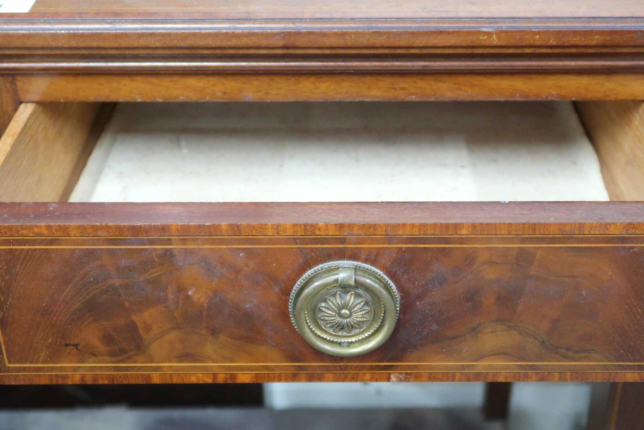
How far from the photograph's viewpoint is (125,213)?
54 cm

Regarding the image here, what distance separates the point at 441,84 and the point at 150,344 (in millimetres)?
304

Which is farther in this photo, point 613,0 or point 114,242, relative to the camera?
point 613,0

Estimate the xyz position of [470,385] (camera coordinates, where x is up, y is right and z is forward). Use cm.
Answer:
(-20, 17, 95)

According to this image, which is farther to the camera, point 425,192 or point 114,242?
point 425,192

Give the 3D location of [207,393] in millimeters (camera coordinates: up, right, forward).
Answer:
(-208, -133, 952)

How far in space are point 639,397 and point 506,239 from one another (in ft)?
1.30

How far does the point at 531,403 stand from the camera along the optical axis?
3.08ft

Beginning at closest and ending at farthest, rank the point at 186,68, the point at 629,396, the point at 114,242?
the point at 114,242 → the point at 186,68 → the point at 629,396

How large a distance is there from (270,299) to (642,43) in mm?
345

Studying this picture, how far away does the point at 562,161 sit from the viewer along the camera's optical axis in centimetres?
79

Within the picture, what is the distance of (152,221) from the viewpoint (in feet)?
1.76

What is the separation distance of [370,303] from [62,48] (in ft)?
1.02

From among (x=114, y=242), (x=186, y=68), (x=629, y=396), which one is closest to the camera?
(x=114, y=242)

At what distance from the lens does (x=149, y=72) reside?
65cm

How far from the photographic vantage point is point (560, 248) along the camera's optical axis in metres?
0.54

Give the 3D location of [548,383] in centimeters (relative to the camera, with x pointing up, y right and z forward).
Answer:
(-20, 28, 98)

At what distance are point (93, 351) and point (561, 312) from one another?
1.11 ft

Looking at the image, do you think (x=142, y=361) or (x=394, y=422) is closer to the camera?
(x=142, y=361)

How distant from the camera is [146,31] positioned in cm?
63

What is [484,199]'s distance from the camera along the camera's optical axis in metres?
0.74

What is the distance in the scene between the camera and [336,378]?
0.62 meters

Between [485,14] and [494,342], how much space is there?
0.25 m
